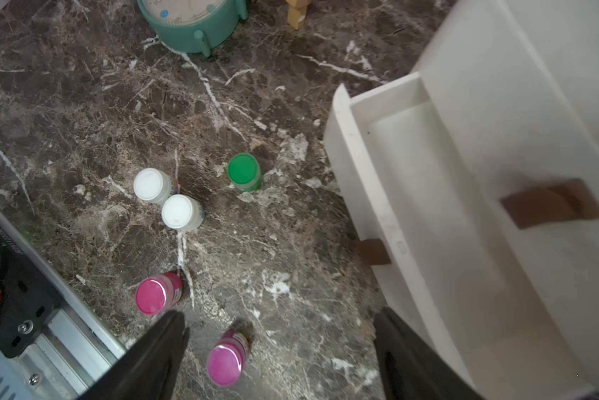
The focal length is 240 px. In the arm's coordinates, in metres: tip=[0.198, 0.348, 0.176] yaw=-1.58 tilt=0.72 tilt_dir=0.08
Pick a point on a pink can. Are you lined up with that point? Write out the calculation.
Pink can: at (227, 357)
Where the gripper would land if lowered straight down: (289, 280)
Offset right in the image ≈ -0.055 m
Offset up in the image ≈ -0.059 m
Image right, in the arm's axes = (cos(yaw), sin(yaw)) = (cos(-1.58), sin(-1.58)) = (-0.009, -1.000)
Image up, in the arm's axes = (-sin(yaw), cos(yaw)) = (1.000, -0.009)
Move = offset right × image right + offset up × image up = -0.055 × (-0.009, -1.000) + (-0.059) × (1.000, -0.009) = (-0.059, 0.056) m
Target = tip + move = (0.198, 0.348) + (-0.059, 0.056) = (0.139, 0.404) m
Distance to move = √((-0.059)² + 0.056²) = 0.081 m
Lined up (within 0.02 m)? 0.081 ≥ 0.02, so no
